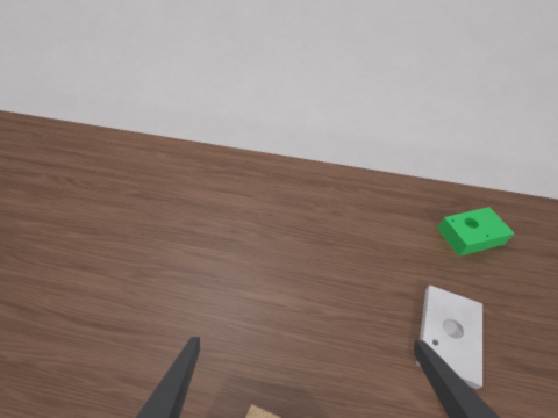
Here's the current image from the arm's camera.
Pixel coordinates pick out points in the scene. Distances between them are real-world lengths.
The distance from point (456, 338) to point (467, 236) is 157 mm.
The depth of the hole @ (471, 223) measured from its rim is 12 mm.
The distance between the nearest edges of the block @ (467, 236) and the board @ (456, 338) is 79 mm.
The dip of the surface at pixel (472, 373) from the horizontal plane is 0 deg.
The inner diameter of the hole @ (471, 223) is 21 mm.
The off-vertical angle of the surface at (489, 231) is 89 deg.
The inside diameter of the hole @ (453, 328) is 26 mm.
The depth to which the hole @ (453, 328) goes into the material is 7 mm.
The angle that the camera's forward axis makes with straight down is 42 deg.
